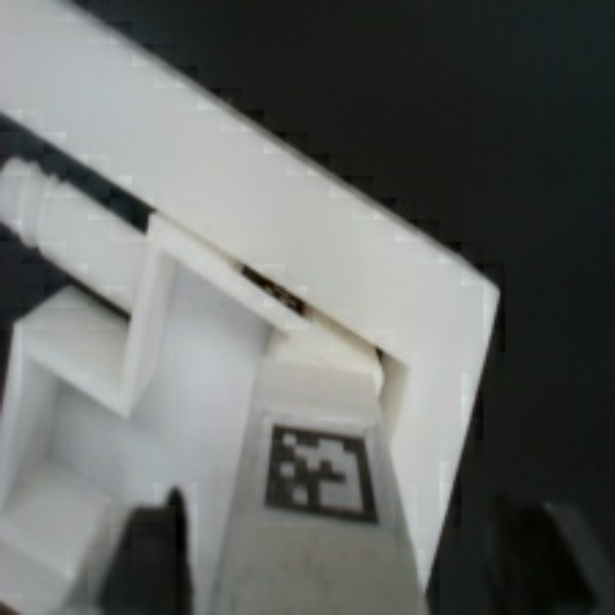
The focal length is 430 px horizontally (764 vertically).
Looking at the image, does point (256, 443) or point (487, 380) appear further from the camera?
point (487, 380)

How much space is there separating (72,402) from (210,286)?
0.05 meters

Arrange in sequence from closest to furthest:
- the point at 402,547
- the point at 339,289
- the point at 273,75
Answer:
1. the point at 402,547
2. the point at 339,289
3. the point at 273,75

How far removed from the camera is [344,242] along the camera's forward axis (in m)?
0.12

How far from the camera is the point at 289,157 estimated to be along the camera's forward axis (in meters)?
0.11

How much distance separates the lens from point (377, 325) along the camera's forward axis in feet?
0.39

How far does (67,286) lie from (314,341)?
0.284 feet

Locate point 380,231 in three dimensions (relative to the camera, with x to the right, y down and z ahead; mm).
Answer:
(18, -10, 114)

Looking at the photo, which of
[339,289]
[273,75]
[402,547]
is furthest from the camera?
[273,75]

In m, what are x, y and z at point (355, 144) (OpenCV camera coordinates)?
(0.014, -0.029, 0.140)

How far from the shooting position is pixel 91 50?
0.358ft

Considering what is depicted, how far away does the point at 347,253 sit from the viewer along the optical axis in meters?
0.12

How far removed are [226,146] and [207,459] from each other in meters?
0.07

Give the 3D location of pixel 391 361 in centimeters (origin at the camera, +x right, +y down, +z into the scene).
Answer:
(2.2, 0.9, 12.2)

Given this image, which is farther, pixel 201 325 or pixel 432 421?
pixel 201 325

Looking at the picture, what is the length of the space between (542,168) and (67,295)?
0.510 feet

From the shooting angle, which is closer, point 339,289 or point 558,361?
point 339,289

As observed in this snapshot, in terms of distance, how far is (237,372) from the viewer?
14.5 centimetres

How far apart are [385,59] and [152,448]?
0.349ft

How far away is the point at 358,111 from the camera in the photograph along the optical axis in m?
0.14

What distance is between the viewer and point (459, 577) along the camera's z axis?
0.524 feet

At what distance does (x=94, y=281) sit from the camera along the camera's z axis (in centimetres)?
12.6

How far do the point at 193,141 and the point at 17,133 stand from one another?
0.221 feet
